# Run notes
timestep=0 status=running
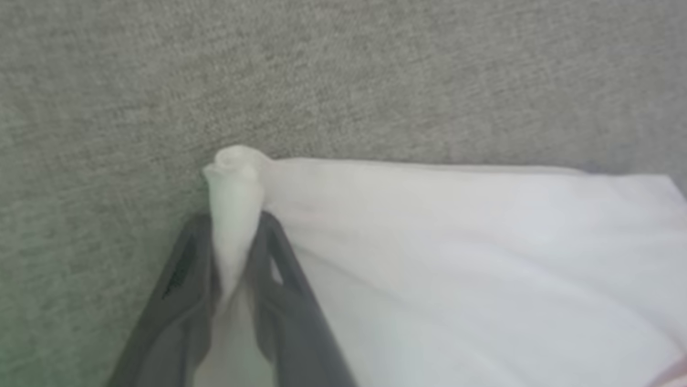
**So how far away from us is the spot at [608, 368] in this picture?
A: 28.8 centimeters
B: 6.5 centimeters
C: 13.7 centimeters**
C

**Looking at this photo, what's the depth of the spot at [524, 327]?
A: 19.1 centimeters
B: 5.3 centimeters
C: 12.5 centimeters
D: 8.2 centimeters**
C

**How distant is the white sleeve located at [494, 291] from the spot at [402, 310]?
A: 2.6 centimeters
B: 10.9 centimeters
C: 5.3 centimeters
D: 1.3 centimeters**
A

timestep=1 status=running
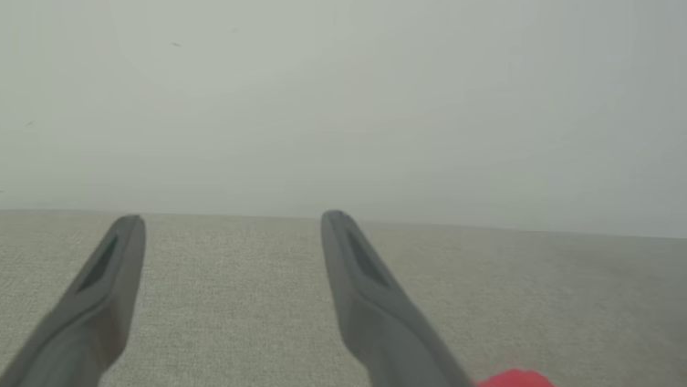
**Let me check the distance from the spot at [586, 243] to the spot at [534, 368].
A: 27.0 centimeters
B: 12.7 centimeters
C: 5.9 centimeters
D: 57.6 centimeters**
A

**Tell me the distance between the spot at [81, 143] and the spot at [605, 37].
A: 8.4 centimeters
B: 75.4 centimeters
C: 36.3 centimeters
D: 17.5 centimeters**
B

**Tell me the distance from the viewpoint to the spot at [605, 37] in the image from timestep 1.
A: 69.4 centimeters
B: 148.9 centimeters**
A

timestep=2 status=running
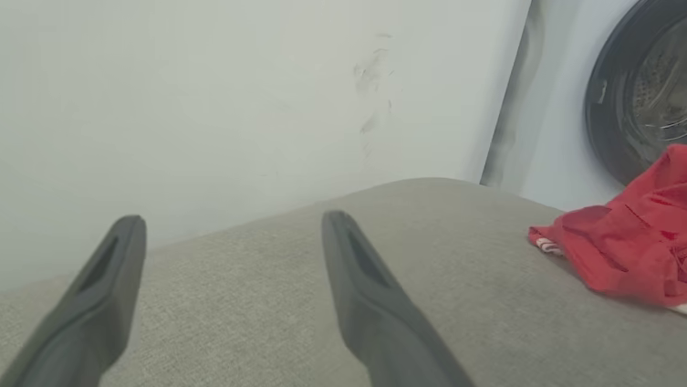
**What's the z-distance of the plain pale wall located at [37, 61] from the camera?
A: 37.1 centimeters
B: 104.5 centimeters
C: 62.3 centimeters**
A

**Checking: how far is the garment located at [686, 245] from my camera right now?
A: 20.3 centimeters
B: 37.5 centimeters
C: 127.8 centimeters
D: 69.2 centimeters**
B

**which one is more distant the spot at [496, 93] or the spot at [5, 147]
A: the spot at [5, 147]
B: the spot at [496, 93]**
B

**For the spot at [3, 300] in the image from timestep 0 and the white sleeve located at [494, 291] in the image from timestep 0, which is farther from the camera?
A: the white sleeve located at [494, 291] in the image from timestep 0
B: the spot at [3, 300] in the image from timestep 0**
A

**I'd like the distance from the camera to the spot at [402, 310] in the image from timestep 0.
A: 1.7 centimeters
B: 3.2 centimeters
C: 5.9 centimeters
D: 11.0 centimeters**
D

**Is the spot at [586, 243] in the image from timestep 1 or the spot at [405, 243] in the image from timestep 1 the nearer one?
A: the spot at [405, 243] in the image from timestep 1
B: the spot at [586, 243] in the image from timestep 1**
A

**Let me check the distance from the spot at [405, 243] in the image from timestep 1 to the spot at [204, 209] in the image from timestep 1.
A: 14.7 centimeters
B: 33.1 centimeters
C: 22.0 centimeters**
B

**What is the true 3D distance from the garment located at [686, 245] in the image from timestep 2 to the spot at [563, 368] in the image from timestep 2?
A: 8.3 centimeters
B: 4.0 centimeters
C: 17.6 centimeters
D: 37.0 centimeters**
C

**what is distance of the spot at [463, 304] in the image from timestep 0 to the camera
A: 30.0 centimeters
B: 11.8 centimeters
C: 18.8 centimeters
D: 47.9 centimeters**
B

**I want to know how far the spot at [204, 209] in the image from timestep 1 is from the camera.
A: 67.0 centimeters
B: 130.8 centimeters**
A

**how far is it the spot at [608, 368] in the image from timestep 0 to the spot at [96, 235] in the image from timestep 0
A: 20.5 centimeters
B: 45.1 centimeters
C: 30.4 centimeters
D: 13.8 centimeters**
D

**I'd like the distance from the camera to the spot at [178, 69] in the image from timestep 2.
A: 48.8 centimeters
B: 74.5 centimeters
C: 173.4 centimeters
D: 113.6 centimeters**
A

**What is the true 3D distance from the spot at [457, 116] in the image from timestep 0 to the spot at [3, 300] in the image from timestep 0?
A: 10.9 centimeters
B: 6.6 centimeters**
A

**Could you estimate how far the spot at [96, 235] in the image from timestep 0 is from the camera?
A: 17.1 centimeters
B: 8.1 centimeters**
B

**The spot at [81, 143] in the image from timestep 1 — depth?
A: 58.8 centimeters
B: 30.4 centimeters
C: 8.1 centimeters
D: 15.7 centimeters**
A

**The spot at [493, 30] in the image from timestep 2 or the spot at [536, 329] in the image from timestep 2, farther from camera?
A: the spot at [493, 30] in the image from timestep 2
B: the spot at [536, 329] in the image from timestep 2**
A

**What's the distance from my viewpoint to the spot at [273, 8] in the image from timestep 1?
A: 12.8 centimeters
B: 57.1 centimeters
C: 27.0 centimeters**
B

